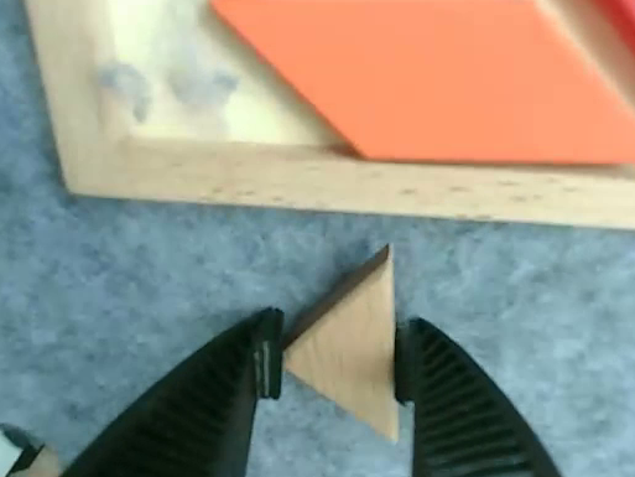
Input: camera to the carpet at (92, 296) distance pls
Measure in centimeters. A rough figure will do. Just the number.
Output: 11
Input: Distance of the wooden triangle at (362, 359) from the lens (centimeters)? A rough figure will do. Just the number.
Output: 11
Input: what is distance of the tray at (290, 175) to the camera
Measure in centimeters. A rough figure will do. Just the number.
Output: 9
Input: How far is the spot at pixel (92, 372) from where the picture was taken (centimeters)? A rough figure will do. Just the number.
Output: 12
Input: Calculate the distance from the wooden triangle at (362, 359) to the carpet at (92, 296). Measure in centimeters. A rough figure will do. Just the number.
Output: 6
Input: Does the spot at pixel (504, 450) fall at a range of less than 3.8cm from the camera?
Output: nope
